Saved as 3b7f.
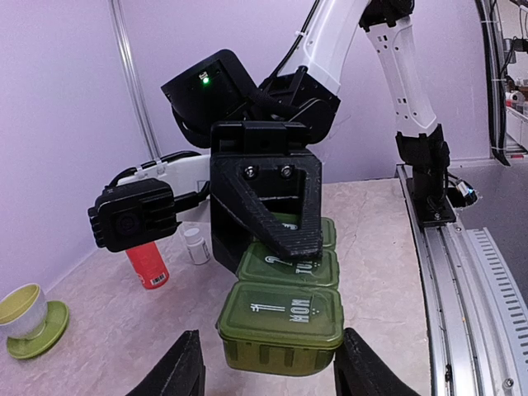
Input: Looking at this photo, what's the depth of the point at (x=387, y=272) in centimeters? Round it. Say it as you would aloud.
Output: thirty-seven centimetres
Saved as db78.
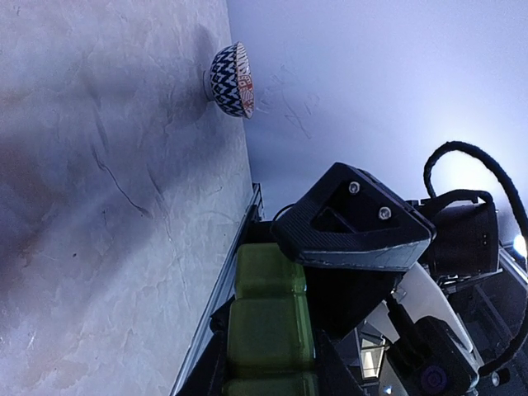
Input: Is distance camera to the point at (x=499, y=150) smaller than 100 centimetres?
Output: yes
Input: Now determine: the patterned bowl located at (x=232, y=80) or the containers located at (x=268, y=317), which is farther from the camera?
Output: the patterned bowl
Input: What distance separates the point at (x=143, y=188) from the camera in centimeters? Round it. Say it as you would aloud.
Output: twenty-two centimetres
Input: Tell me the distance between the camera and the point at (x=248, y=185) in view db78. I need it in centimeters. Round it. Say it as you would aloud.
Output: sixty-four centimetres
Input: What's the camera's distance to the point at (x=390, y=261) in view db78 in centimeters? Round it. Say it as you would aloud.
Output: twelve centimetres
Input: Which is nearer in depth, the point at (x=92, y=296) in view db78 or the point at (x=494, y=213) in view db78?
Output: the point at (x=92, y=296) in view db78
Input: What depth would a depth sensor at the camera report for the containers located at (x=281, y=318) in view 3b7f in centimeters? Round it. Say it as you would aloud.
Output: nine centimetres
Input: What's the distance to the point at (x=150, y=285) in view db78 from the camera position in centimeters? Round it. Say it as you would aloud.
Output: twenty-two centimetres
